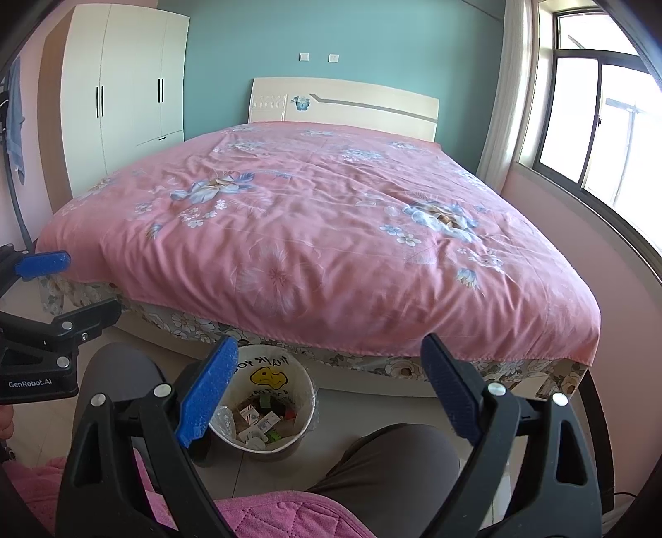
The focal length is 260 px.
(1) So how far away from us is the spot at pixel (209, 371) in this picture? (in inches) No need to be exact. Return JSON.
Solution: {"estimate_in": 3}
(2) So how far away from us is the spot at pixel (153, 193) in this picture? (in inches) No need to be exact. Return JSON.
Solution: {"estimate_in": 23}
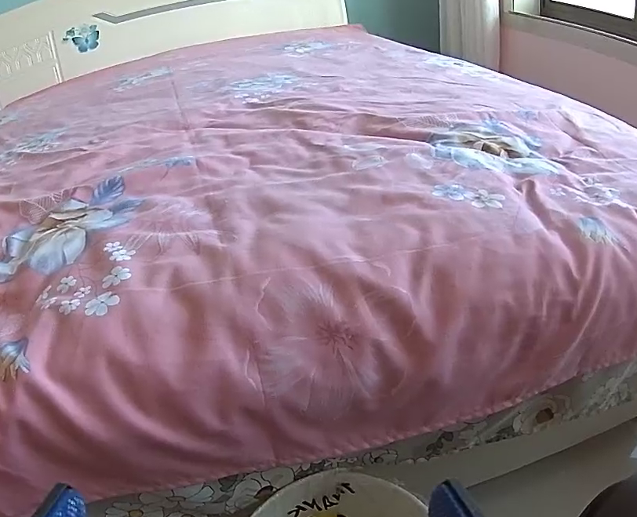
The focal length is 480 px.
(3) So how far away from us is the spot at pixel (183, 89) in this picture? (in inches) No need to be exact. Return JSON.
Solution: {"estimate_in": 50}
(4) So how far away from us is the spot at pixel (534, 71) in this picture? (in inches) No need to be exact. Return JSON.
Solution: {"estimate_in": 75}
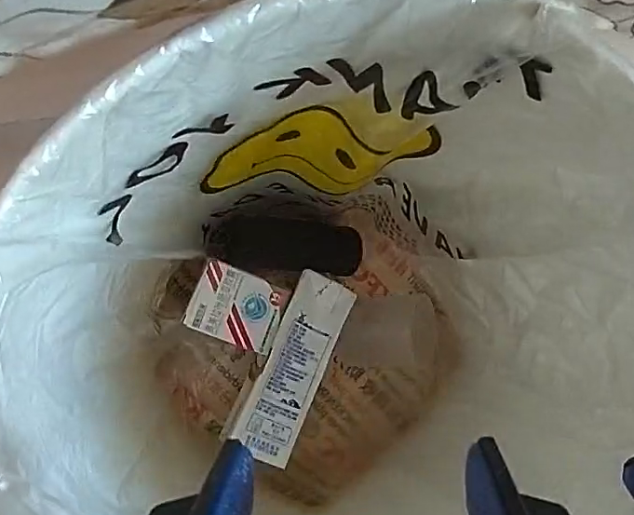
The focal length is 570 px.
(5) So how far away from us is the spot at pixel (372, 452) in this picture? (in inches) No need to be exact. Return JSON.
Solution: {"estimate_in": 14}
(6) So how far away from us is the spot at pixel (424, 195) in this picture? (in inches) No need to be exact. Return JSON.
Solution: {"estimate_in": 11}
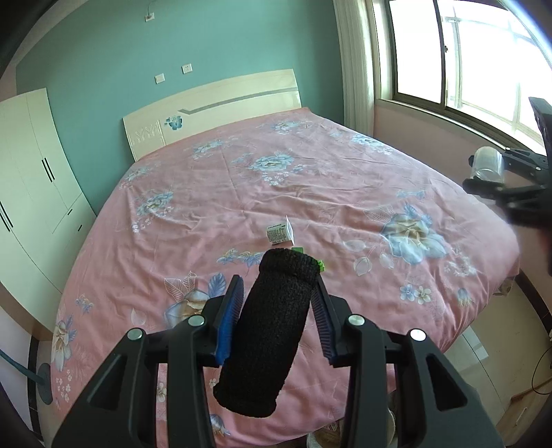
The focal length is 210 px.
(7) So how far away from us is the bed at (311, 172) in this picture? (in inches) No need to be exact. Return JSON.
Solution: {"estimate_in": 34}
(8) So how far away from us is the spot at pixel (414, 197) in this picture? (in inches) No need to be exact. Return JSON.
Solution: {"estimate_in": 25}
